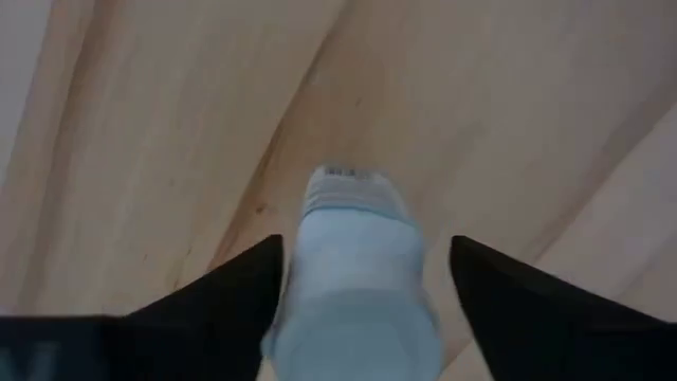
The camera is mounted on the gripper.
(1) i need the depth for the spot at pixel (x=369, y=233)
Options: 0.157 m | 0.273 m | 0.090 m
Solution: 0.090 m
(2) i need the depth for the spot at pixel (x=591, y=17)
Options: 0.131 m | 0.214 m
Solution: 0.131 m
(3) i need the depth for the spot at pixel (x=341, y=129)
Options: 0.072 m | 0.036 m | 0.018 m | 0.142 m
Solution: 0.142 m
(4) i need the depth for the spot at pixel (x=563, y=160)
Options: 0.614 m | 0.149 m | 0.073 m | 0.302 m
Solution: 0.149 m
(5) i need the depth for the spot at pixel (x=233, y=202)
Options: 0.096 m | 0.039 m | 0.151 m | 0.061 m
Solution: 0.151 m
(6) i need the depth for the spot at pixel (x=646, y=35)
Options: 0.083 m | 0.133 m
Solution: 0.133 m
